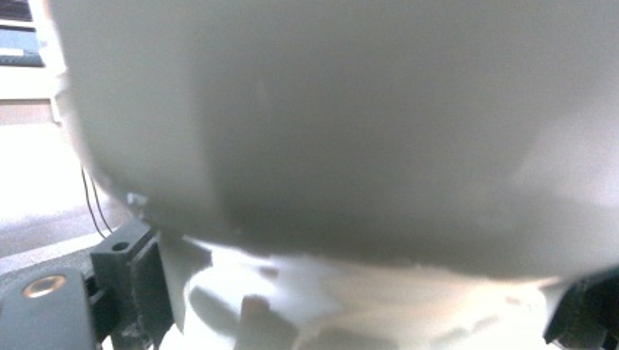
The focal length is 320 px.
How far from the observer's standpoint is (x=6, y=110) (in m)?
1.137

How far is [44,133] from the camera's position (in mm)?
1228

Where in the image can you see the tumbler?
[329, 131]
